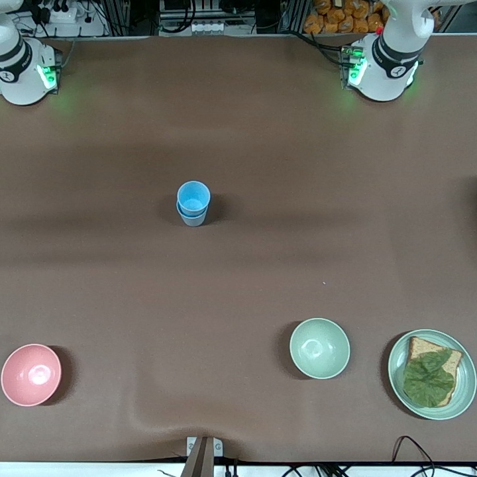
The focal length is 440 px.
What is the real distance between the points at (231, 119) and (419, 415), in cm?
87.0
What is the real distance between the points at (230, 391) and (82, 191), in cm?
64.2
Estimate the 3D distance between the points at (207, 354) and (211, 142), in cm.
57.5
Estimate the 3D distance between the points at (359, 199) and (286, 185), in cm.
19.4
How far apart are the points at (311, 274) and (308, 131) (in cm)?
41.8
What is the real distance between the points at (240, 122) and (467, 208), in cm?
64.3
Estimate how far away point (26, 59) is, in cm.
117.3
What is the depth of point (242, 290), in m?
1.073
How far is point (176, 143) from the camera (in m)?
1.221
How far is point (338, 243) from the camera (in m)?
1.110
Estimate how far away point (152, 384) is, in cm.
100.5
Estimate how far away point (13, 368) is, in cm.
100.1
